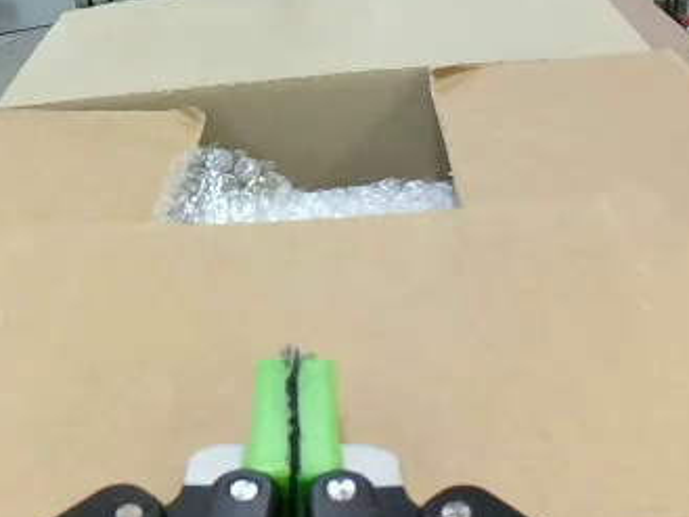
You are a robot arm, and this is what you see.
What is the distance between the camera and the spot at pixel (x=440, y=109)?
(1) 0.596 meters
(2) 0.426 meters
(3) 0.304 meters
3
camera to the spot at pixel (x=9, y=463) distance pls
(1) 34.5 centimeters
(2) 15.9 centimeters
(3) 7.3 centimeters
2
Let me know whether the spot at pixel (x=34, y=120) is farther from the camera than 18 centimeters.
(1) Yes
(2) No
1
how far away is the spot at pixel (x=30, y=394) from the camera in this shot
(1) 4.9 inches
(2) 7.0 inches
2
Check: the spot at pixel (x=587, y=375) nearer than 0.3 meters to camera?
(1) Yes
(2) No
1
